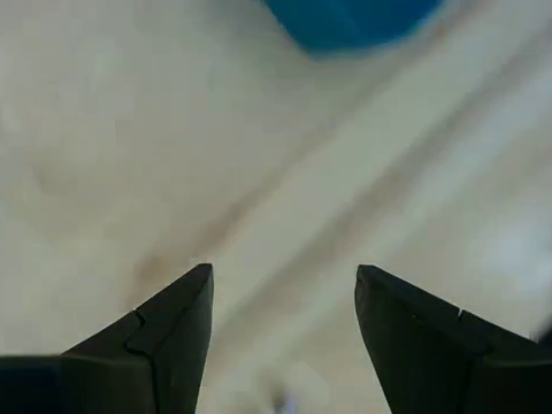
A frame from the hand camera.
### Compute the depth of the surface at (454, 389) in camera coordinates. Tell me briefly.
I'd say 6.4cm.

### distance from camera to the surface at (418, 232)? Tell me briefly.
I'd estimate 24.0cm.

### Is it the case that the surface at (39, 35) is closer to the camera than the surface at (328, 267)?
yep

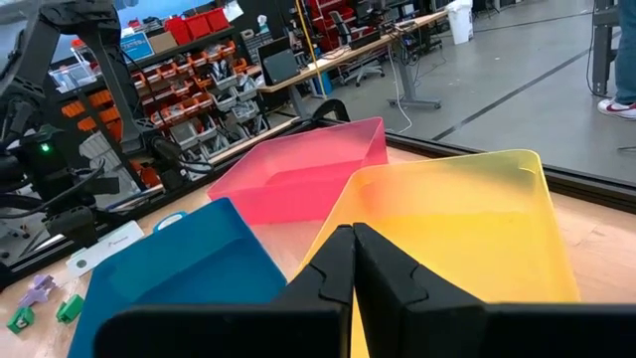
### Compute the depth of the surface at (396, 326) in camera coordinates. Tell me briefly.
I'd say 6.2cm.

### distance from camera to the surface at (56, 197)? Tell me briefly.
I'd estimate 50.3cm.

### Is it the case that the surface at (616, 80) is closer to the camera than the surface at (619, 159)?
nope

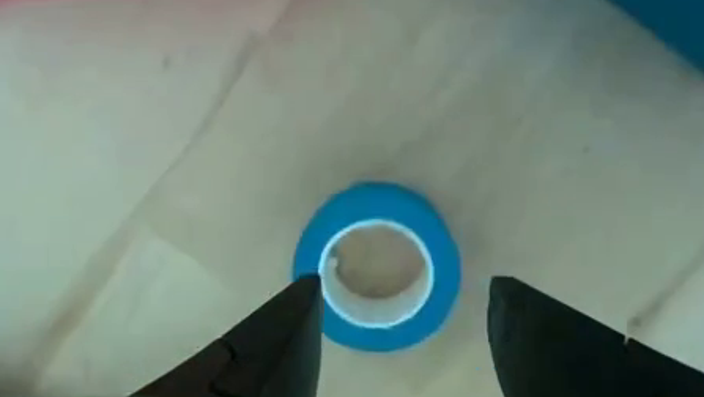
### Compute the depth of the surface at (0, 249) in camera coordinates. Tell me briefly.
I'd say 22.0cm.

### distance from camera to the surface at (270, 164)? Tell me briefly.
I'd estimate 20.1cm.

